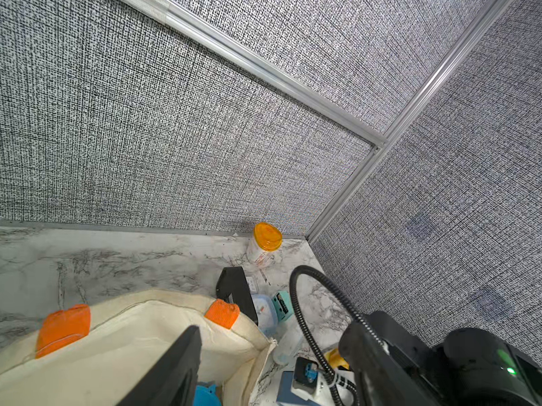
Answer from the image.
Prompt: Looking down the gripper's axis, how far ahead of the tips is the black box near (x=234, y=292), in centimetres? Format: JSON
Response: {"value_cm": 29.9}

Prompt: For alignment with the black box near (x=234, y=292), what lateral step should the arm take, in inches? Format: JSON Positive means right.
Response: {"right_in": -3.1}

